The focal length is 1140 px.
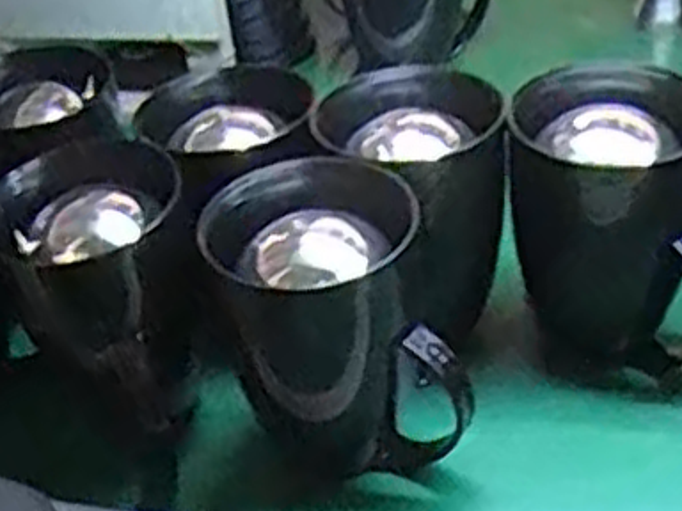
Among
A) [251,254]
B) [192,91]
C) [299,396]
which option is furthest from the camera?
[192,91]

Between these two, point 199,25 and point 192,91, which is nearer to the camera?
point 192,91

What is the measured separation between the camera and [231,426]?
798 millimetres

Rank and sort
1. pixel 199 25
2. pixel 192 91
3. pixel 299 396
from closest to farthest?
pixel 299 396 < pixel 192 91 < pixel 199 25

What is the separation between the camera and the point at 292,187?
0.72 metres

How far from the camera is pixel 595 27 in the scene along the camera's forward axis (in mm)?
1330

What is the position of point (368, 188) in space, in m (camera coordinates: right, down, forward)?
(0.017, -0.042, 0.722)

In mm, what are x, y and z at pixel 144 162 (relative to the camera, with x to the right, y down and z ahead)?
(-139, -66, 802)

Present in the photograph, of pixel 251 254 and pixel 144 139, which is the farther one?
pixel 144 139

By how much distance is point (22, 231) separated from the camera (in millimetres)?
713

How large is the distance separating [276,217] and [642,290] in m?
0.26

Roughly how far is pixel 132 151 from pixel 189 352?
0.15m

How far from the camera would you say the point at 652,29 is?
123.6 cm

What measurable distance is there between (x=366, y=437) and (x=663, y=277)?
0.23 meters

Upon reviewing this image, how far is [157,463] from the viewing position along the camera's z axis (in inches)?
32.83

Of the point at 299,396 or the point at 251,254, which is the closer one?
the point at 251,254

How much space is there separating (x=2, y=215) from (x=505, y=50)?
73.9 centimetres

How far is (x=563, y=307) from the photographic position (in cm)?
80.8

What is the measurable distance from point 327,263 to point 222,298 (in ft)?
0.30

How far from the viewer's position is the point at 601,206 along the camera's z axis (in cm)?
76.1

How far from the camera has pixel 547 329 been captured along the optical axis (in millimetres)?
821

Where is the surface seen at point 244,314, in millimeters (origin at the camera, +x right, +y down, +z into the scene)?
(-65, 40, 755)

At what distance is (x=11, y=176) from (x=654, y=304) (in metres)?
0.45
